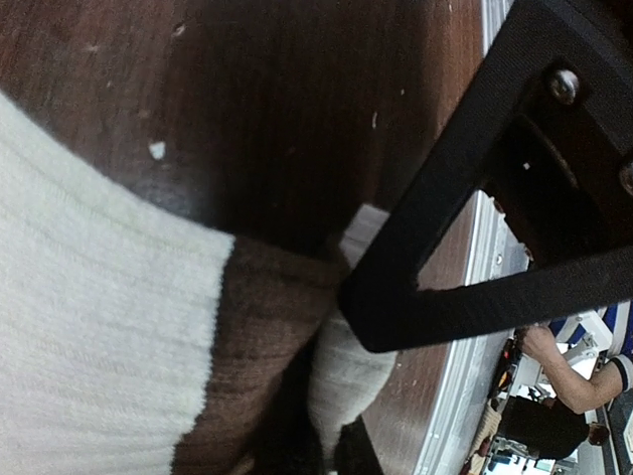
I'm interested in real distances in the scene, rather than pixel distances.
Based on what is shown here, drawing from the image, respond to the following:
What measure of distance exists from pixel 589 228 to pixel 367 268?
0.240 ft

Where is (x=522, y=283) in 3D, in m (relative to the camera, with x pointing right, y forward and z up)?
(0.037, 0.053, -0.008)

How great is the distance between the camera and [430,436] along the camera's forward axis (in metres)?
0.223

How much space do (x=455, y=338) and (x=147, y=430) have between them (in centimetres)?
6.2

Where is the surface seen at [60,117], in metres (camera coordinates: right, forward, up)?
(-0.037, 0.038, 0.018)

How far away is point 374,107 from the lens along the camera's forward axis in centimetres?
10.0

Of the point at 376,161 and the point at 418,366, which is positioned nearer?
the point at 376,161

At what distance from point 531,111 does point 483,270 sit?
0.213 m

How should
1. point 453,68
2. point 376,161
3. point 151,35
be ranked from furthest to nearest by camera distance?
point 453,68 → point 376,161 → point 151,35

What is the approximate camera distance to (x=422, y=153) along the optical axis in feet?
0.429

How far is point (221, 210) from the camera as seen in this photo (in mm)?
63

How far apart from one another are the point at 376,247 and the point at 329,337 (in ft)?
0.093

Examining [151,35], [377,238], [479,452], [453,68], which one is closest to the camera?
[151,35]

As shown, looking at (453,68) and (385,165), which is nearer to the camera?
(385,165)

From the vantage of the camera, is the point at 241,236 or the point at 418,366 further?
the point at 418,366

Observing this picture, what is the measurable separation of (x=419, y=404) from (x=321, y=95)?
0.179 m

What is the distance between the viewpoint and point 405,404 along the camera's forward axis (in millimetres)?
161

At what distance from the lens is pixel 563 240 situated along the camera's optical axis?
86 mm

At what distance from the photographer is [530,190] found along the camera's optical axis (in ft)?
0.295

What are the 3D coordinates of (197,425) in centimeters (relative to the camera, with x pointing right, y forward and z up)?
(-2.5, 6.1, -3.9)

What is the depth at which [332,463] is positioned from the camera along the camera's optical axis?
0.072 meters

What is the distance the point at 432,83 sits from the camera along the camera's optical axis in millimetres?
132

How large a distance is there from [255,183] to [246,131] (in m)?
0.011
